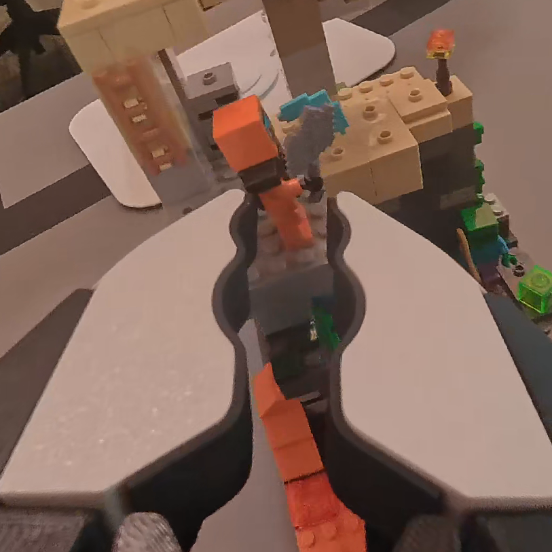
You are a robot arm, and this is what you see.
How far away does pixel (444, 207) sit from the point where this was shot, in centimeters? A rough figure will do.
Close to 20 cm.
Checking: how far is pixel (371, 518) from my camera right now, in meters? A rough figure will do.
Roughly 0.08 m.
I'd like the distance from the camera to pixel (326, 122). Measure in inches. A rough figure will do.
5 in from the camera.
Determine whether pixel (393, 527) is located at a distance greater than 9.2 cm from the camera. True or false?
false
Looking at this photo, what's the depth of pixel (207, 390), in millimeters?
It's roughly 77 mm from the lens.
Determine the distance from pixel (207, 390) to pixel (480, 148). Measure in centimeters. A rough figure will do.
Estimated: 27 cm.
